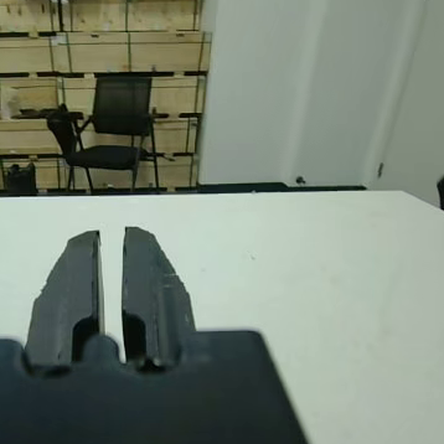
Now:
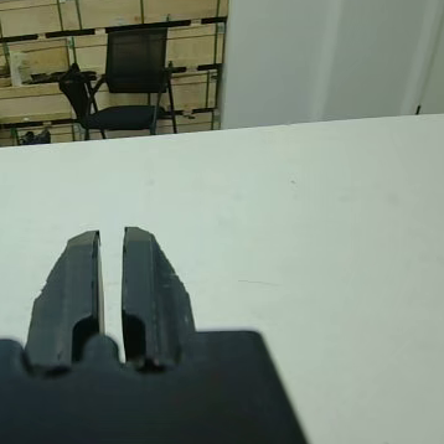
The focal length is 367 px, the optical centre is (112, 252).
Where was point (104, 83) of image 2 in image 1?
[91, 123]
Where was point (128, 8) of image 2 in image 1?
[116, 56]
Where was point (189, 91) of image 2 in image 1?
[170, 135]
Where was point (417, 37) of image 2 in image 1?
[381, 101]
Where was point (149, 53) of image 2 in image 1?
[134, 99]
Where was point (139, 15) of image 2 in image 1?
[126, 63]
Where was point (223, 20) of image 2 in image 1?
[204, 74]
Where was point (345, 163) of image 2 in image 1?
[301, 238]
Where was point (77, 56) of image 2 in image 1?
[66, 96]
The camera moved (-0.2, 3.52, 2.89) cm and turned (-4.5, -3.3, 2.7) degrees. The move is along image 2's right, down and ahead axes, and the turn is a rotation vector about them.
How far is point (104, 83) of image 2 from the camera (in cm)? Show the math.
Match in image 1: (91, 123)
Lens distortion: small
With the camera's turn undone = (91, 123) rotated by (4.5, 3.3, -2.7) degrees = (105, 91)
Disparity in y = 91 - 83 = 8 px, too small to triangulate
Depth by eye ~ 240.4 cm
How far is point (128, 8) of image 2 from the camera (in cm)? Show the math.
Match in image 1: (116, 56)
Lens distortion: small
With the camera's turn undone = (116, 56) rotated by (4.5, 3.3, -2.7) degrees = (127, 16)
Disparity in y = 16 - 8 = 8 px, too small to triangulate
Depth by eye ~ 233.1 cm
